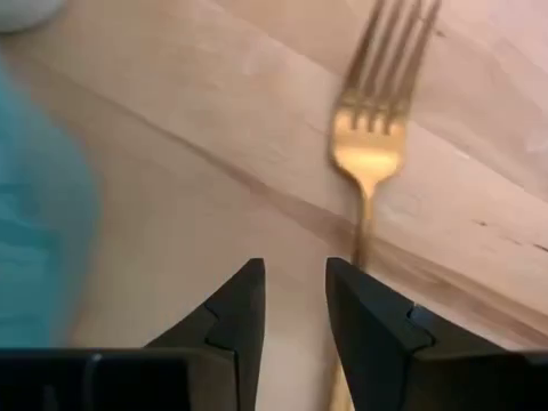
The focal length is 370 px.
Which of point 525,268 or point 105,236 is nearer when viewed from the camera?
point 105,236

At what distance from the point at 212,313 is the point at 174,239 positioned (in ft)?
0.211

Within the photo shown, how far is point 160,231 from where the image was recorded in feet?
0.422

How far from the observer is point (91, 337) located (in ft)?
0.411

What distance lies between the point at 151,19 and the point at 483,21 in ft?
0.413

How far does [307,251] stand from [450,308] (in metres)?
0.061

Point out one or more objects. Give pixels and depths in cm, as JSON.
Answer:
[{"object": "gold fork", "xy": [367, 136], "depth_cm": 13.8}]

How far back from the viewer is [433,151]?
0.143 metres

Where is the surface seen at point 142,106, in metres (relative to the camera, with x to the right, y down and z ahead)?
(-0.046, -0.034, 0.127)

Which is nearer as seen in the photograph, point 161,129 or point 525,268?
point 161,129

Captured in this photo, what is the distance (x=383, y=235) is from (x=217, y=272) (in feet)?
0.206

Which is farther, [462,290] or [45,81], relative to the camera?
[462,290]

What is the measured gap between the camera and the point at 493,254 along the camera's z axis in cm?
14.7

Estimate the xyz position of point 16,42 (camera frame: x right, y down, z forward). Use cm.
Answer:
(-8.6, -5.4, 12.1)

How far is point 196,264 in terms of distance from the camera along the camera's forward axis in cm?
13.0

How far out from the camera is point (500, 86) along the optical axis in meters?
0.147

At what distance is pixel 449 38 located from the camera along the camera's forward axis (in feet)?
0.472

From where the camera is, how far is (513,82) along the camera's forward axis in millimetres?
148
